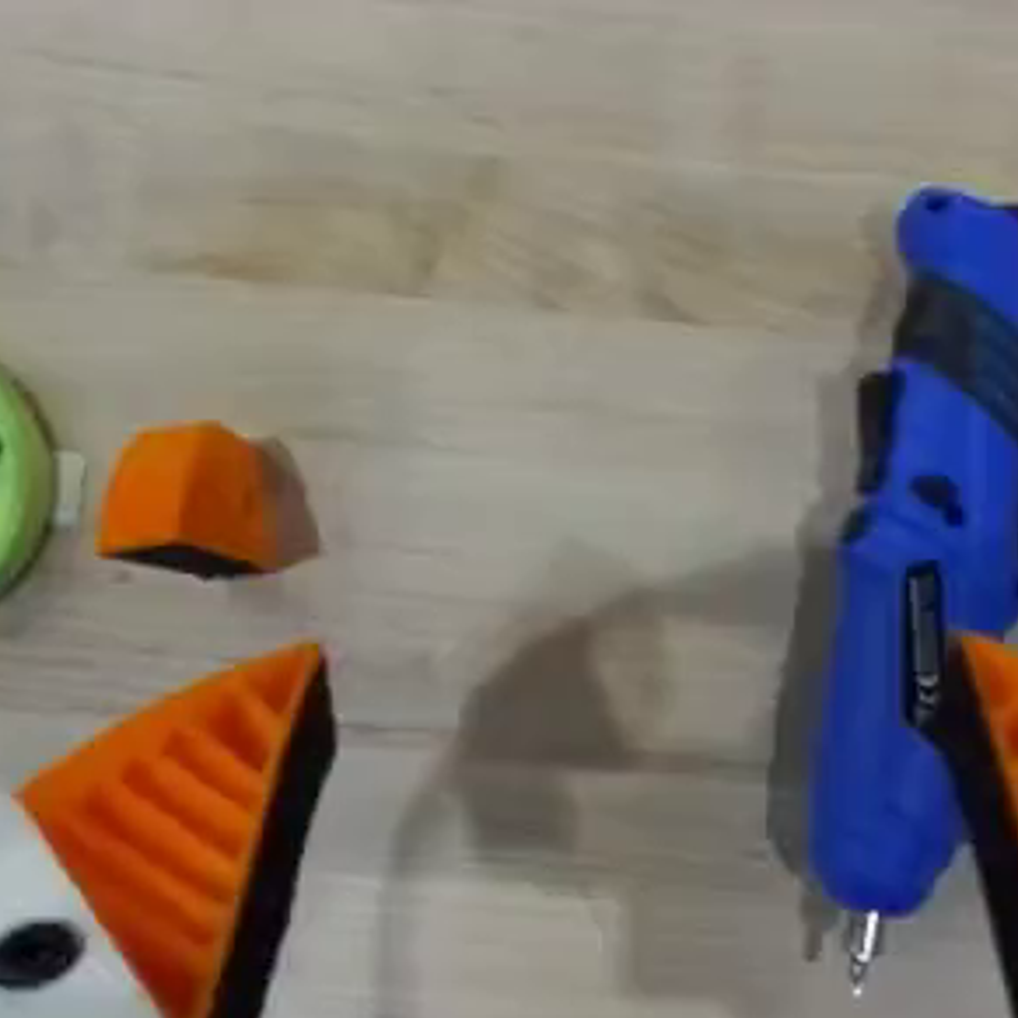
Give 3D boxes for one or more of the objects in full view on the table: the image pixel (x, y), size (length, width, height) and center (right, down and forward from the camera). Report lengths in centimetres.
1. orange plastic block: [194, 502], [3.8, 2.4, 8.7], [-8.3, -0.1, 35.7] cm

